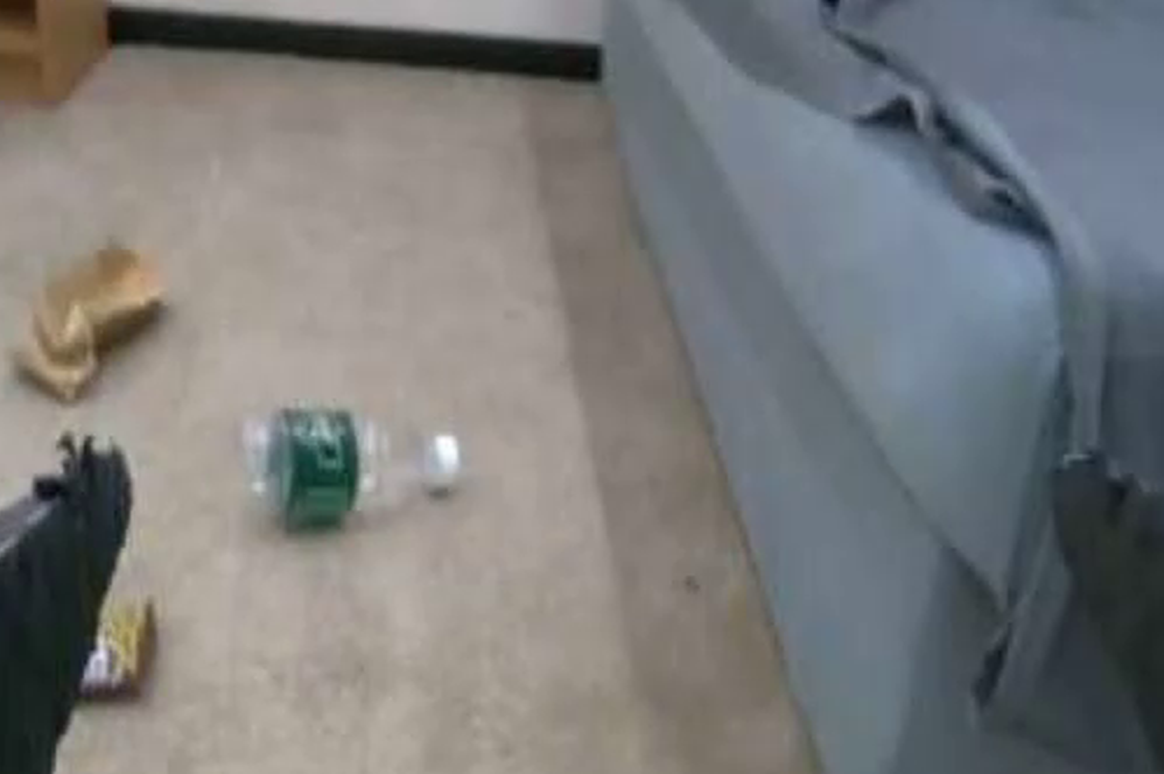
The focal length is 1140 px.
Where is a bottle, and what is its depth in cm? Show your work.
Pixel: (320, 465)
Opposite edges: (248, 469), (460, 469)
Size in the image = 460 - 248 = 212 px
Physical size ~ 17.0 cm
Distance = focal length * physical size / size in the image = 1140 * 17.0 / 212 = 91.4 cm
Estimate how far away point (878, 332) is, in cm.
58.9
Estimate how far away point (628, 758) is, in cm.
71.5
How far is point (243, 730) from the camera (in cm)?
70.8
